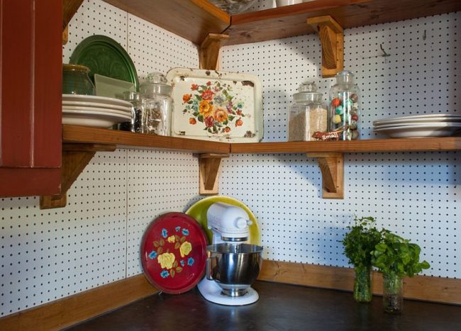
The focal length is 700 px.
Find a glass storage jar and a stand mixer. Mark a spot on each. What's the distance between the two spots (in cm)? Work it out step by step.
Glass storage jar: at (345, 106), depth: about 237.9 cm
Stand mixer: at (230, 258), depth: about 230.2 cm
Difference across the image: about 63.9 cm
Depth difference = 237.9 - 230.2 = 7.7 cm
Total distance = sqrt(difference across the image^2 + depth difference^2) = sqrt(63.9^2 + 7.7^2) = 64.4 cm
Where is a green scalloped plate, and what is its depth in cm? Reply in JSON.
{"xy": [208, 203], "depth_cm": 263.2}
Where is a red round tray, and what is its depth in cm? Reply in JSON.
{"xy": [174, 253], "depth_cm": 245.5}
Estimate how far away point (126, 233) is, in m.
2.351
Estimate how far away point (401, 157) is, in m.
2.417
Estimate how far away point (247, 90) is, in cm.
261.1
